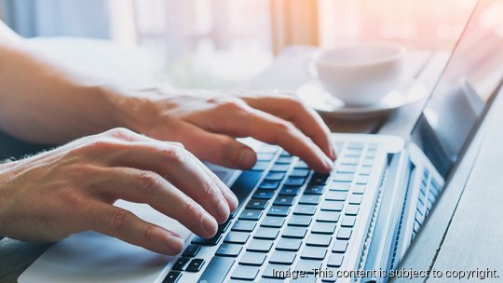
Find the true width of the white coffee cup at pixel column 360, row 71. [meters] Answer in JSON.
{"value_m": 0.099}
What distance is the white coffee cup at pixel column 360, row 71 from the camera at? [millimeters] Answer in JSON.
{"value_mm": 1116}
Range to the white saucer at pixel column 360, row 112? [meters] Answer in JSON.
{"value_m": 1.107}
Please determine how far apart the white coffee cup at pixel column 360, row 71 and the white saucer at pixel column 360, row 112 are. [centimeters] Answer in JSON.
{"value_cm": 4.8}
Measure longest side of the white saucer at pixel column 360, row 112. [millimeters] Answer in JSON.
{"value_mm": 146}
